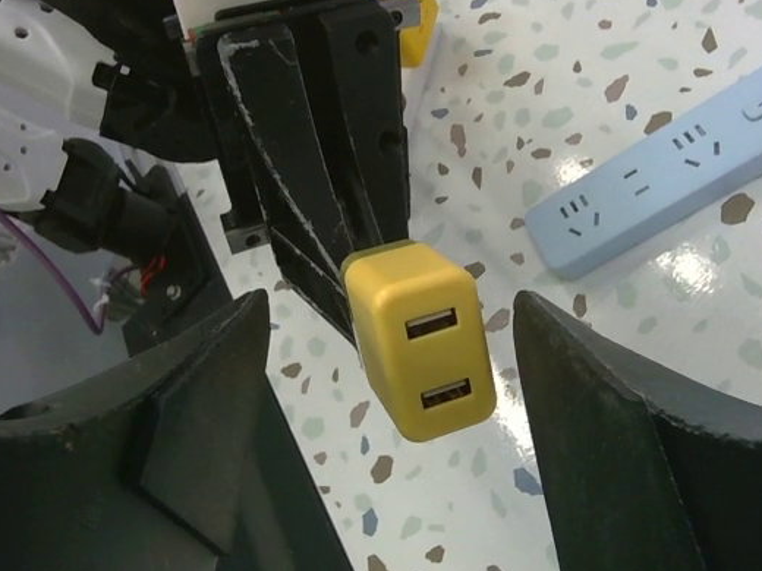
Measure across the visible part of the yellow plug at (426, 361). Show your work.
True size ≈ 4.9 cm
Endpoints: (400, 241), (442, 433)
Size in the image = √((442 - 400)² + (433 - 241)²) = 197 px
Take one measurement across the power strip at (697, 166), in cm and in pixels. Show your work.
True size ≈ 4.7 cm
Endpoints: (672, 123), (716, 199)
Size in the image = √((716 - 672)² + (199 - 123)²) = 88 px
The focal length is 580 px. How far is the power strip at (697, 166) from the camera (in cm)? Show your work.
Depth = focal length × true size / size in the image = 580 × 4.7 / 88 = 31.0 cm
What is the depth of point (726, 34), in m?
0.344
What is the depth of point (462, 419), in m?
0.135
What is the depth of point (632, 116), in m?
0.360
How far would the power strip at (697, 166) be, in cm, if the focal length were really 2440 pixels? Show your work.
Depth = focal length × true size / size in the image = 2440 × 4.7 / 88 = 130.3 cm
